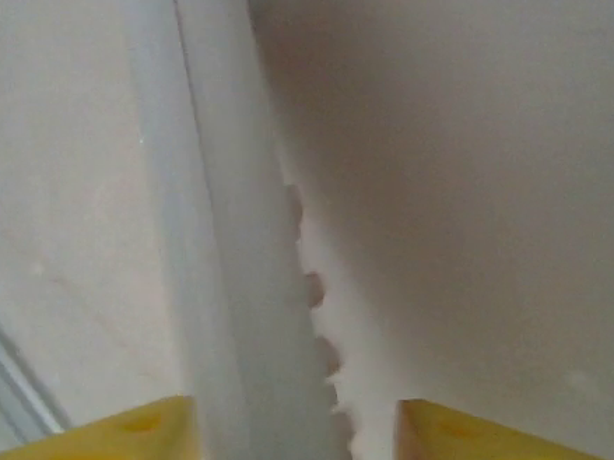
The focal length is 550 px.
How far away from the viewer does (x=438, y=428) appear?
3.08 inches

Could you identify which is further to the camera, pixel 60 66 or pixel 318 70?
pixel 60 66

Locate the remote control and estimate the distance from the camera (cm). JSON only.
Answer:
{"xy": [225, 311], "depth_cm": 8.0}

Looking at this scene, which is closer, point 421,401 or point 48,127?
point 421,401

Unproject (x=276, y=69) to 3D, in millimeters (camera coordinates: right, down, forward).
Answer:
(-6, -33, 113)

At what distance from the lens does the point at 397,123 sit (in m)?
0.102

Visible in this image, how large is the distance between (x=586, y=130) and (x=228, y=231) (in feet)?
0.187

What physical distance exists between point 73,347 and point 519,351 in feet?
0.528

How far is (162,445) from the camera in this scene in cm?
7.2

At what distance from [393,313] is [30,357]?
17.7 centimetres

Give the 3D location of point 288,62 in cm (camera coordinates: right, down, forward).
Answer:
(-0.4, -3.4, 11.1)

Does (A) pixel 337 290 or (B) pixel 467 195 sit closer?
(B) pixel 467 195

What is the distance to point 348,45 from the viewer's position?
0.103 metres

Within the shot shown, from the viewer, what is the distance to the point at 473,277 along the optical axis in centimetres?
10.3

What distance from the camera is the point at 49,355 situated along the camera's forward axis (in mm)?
215

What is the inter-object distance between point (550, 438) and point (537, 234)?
0.041 metres

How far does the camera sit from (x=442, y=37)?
0.093 m

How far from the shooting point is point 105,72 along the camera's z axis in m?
0.142
